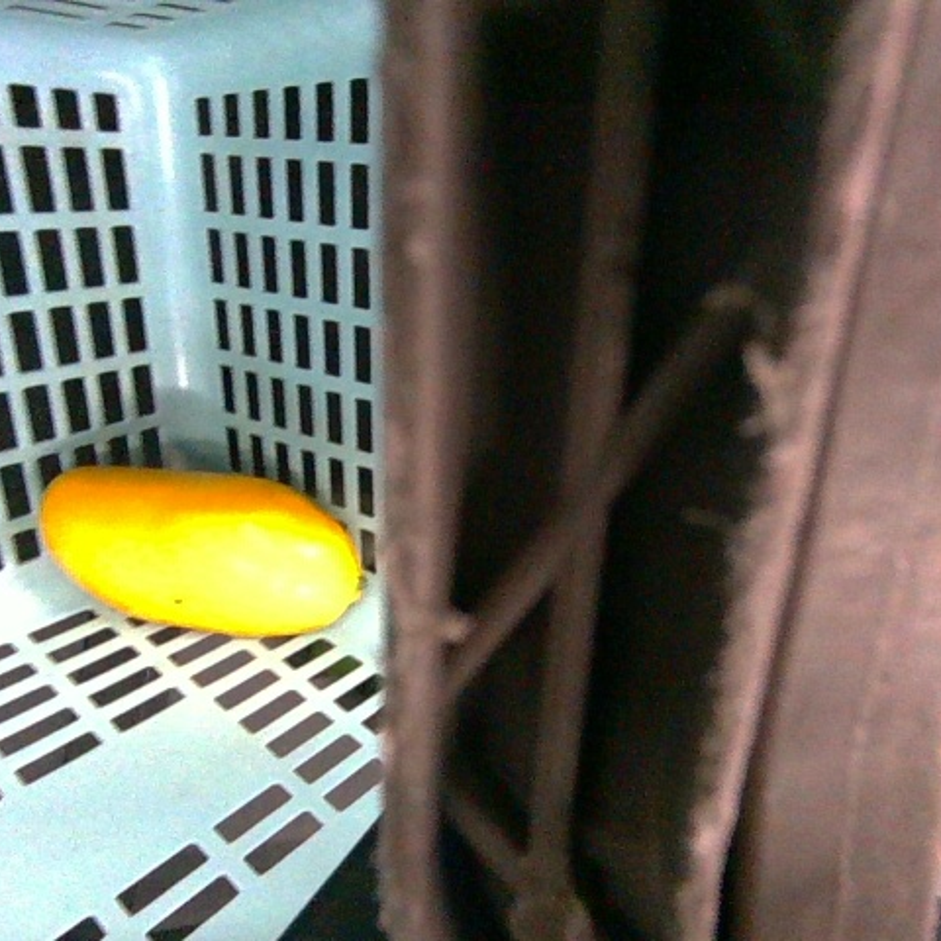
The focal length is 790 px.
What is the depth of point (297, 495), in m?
0.294
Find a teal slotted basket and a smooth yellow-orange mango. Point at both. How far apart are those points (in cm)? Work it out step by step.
Teal slotted basket: pixel (10, 218), depth: about 25.4 cm
Smooth yellow-orange mango: pixel (198, 551), depth: about 26.8 cm
Difference in the image plane: about 12.4 cm
Depth difference = 26.8 - 25.4 = 1.4 cm
Total distance = sqrt(difference in the image plane^2 + depth difference^2) = sqrt(12.4^2 + 1.4^2) = 12.5 cm
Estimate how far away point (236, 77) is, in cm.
26.1
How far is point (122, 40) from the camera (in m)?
0.259
